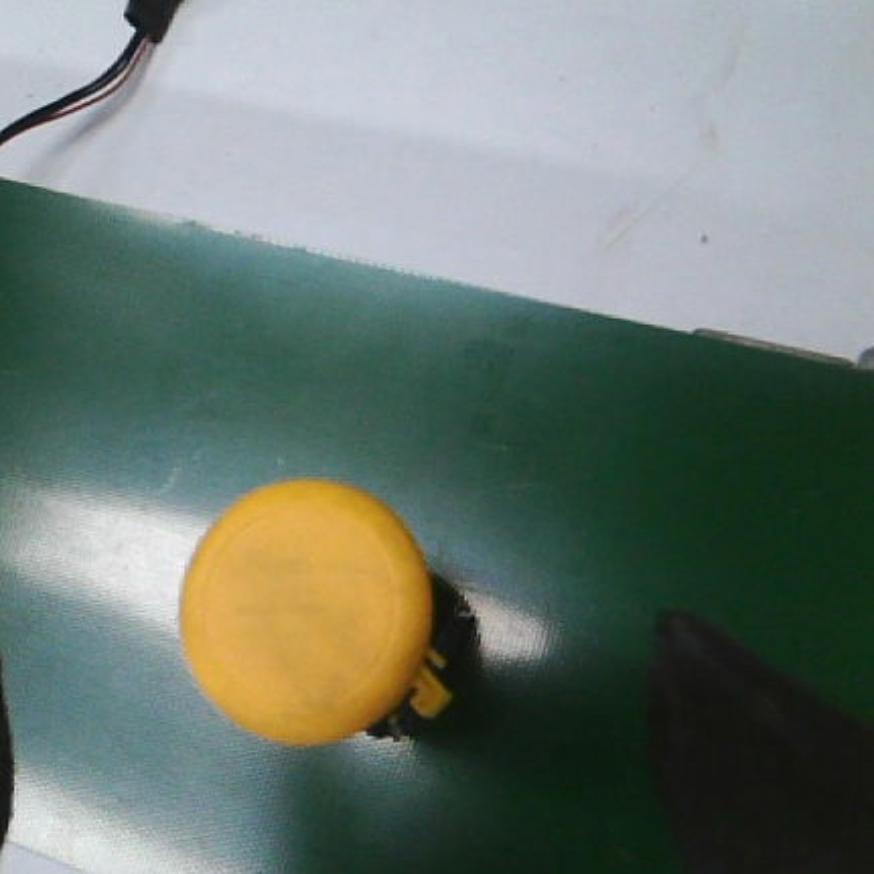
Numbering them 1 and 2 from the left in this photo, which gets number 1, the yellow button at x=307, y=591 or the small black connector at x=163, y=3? The small black connector
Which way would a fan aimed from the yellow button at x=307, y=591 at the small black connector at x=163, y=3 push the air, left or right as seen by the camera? Left
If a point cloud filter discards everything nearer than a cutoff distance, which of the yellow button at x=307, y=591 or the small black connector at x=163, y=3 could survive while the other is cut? The small black connector
